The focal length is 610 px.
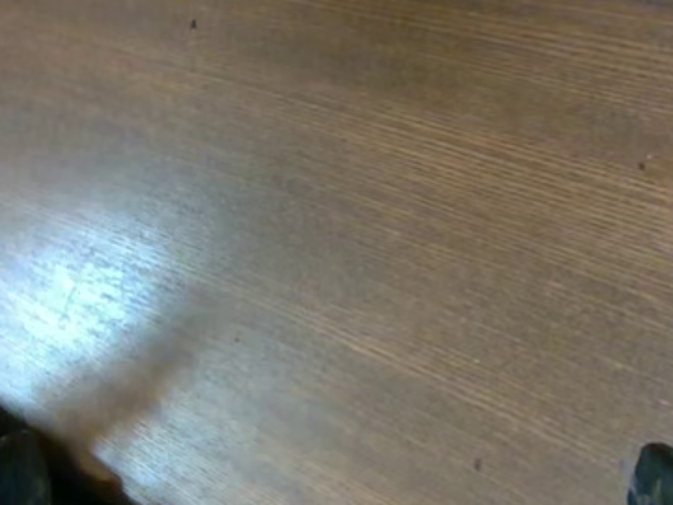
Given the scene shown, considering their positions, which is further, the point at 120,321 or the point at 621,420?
the point at 120,321

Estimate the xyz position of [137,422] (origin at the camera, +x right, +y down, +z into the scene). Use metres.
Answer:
(-0.116, 0.099, 0.353)

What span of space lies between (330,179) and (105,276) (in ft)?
0.520

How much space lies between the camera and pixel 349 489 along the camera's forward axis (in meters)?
0.293

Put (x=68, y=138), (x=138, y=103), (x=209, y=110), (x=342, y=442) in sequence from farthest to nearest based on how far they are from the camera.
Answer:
(x=68, y=138), (x=138, y=103), (x=209, y=110), (x=342, y=442)

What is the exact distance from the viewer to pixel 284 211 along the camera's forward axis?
0.301m

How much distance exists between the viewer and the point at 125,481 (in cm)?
35.9

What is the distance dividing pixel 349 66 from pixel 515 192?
98mm

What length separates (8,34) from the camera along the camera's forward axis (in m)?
0.386

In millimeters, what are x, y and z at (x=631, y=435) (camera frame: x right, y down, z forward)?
(116, 72, 236)

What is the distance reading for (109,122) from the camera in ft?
1.151

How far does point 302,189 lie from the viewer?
296mm

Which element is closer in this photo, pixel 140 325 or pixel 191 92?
pixel 191 92

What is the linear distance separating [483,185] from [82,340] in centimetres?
25.7

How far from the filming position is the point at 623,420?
0.776 ft

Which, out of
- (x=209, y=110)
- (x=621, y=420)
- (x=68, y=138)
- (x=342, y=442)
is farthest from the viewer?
(x=68, y=138)

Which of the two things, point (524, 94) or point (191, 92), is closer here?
point (524, 94)

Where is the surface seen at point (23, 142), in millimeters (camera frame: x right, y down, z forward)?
(-199, -70, 384)

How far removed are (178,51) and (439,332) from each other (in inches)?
8.00

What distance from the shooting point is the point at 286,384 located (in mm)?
306

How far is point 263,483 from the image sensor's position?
0.315 m

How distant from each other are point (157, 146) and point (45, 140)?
9.2 cm

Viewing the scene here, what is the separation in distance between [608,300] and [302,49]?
0.588 feet
